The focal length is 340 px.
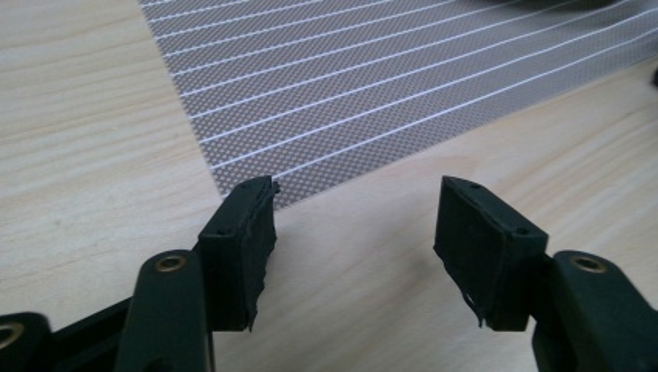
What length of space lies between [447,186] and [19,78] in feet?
0.556

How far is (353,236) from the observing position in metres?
0.114

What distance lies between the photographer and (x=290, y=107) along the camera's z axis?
0.456 feet

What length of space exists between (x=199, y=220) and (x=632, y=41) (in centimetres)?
23.5

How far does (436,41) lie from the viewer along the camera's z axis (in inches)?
6.57

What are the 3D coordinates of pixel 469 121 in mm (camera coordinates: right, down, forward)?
(60, -28, 143)

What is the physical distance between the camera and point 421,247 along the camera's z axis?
11.4cm

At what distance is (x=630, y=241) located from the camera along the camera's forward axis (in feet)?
0.399

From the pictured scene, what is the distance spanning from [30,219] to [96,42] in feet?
0.279

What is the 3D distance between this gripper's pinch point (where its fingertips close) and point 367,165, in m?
0.022

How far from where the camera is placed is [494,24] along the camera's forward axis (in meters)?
0.178

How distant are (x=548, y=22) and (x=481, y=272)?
17.5 cm

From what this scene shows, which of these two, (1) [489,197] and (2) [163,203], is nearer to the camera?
(1) [489,197]

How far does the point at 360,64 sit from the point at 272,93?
1.73 inches

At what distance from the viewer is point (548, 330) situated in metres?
0.065

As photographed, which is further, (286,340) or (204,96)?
(204,96)

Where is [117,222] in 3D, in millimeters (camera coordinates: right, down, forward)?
(-70, 12, 110)

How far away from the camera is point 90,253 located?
10.5cm

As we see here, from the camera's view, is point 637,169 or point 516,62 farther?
point 516,62

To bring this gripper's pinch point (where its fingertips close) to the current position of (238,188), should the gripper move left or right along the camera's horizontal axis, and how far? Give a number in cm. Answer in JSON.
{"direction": "left", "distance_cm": 3.4}

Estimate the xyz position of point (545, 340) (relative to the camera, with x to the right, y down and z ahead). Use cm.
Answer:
(4.2, 3.0, 6.5)

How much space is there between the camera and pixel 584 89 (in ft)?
0.522

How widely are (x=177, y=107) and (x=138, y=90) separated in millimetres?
19

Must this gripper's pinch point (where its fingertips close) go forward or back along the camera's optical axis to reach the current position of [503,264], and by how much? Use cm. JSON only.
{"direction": "back", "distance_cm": 4.4}

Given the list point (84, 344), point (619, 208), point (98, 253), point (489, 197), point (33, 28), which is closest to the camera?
point (84, 344)

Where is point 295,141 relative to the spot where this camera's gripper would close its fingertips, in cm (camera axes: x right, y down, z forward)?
(-2.3, -2.5, 1.7)

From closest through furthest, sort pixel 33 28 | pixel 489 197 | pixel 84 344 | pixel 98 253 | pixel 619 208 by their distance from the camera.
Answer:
pixel 84 344, pixel 489 197, pixel 98 253, pixel 619 208, pixel 33 28
